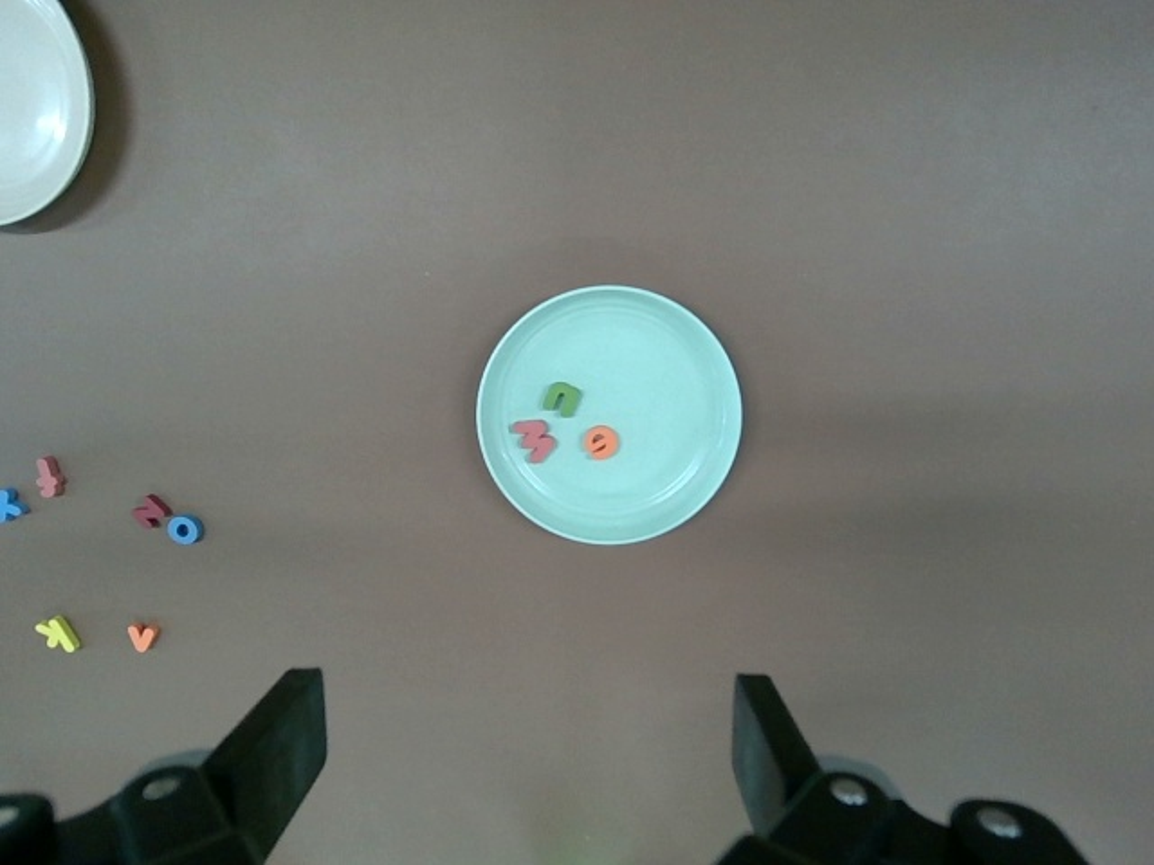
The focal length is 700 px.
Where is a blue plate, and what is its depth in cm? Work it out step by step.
Pixel: (651, 370)
Opposite edges: (476, 415), (740, 415)
Size in the image = 740 − 476 = 264 px
True size ≈ 19.8 cm
Distance = focal length × true size / size in the image = 700 × 19.8 / 264 = 52.5 cm
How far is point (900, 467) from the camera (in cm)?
54.6
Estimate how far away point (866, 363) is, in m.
0.529
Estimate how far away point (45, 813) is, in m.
0.123
